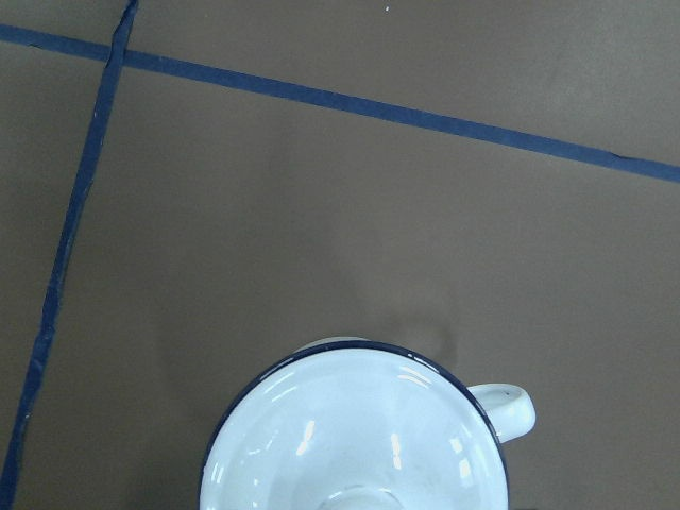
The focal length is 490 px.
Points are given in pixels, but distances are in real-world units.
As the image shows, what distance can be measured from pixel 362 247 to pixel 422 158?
62mm

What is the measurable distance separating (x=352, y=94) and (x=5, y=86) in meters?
0.198

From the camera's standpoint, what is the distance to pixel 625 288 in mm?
283

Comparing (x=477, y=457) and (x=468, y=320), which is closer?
(x=477, y=457)

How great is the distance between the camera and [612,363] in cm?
27.9

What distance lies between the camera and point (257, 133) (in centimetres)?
28.2

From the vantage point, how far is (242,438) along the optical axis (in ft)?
0.559

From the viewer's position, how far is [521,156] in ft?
0.939

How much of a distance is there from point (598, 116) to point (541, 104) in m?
0.035

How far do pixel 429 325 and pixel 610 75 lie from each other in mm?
183

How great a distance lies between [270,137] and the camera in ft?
0.927

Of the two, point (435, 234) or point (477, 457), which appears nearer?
point (477, 457)

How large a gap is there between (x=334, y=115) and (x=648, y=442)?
0.843 feet

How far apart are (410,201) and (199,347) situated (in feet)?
0.472

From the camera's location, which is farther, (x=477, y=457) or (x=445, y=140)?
(x=445, y=140)

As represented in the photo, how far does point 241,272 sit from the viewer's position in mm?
276

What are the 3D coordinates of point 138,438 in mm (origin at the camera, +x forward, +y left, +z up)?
(268, 110, -98)

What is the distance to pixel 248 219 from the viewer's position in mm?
279

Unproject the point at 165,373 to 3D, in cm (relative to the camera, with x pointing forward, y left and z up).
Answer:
(27.1, 9.6, -6.3)

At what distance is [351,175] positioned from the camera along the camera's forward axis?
0.926 ft

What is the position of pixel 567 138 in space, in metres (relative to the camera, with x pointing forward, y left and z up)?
(0.288, -0.132, 0.069)
